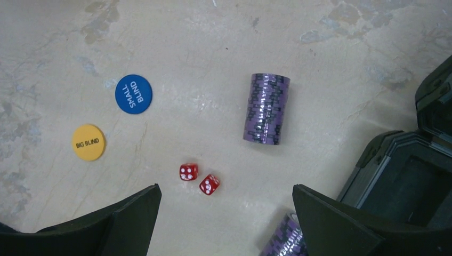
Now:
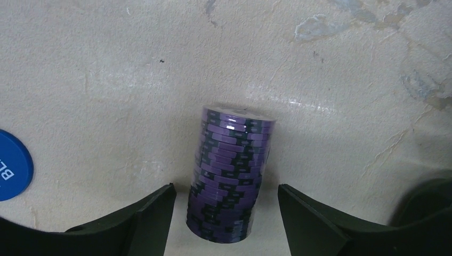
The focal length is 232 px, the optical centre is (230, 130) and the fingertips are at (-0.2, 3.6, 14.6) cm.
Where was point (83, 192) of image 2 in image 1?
[172, 116]
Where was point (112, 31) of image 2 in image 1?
[205, 32]
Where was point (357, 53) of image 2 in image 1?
[336, 51]
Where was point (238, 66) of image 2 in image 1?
[266, 54]
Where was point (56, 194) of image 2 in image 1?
[159, 115]
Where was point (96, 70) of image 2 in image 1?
[193, 51]
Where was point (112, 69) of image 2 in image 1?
[201, 51]
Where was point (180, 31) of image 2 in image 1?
[238, 34]
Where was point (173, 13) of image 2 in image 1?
[236, 25]
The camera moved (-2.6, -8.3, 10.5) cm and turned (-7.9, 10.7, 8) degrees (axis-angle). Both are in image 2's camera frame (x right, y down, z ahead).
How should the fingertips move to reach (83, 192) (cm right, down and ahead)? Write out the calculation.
Same point in image 1: (172, 116)
Lens distortion: small
With the camera's turn undone = (172, 116) rotated by (7.9, -10.7, -8) degrees = (118, 94)
Shift in y = 94 − 192 = -98 px
Pixels from centre = 94 − 130 = -36 px
Depth = (focal length × move down − pixels from centre × move ahead) ÷ shift = (232 × (-8.3) − (-36) × 10.5) ÷ (-98) = (-1925.6 − (-378)) ÷ (-98) = -1547.6 ÷ (-98) = 15.8 cm
Right of the camera = (x − centre x) × depth ÷ focal length = (83 − 230) × 15.8 ÷ 232 = -10.0 cm
Down from the camera = (y − centre y) × depth ÷ focal length = (192 − 130) × 15.8 ÷ 232 = 4.2 cm
From the fingertips = (right, down, depth) − fingertips = (-10.0, 4.2, 15.8) − (-0.2, 3.6, 14.6) = (-9.8, 0.6, 1.2) cm
Between the fingers? no
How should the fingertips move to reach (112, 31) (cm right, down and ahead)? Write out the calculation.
Same point in image 1: (205, 32)
Lens distortion: small
With the camera's turn undone = (205, 32) rotated by (7.9, -10.7, -8) degrees = (138, -6)
Shift in y = -6 − 31 = -37 px
Pixels from centre = -6 − 130 = -136 px
Depth = (focal length × move down − pixels from centre × move ahead) ÷ shift = (232 × (-8.3) − (-136) × 10.5) ÷ (-37) = (-1925.6 − (-1428)) ÷ (-37) = -497.6 ÷ (-37) = 13.4 cm
Right of the camera = (x − centre x) × depth ÷ focal length = (112 − 230) × 13.4 ÷ 232 = -6.8 cm
Down from the camera = (y − centre y) × depth ÷ focal length = (31 − 130) × 13.4 ÷ 232 = -5.7 cm
From the fingertips = (right, down, depth) − fingertips = (-6.8, -5.7, 13.4) − (-0.2, 3.6, 14.6) = (-6.6, -9.3, -1.2) cm
Between the fingers? no
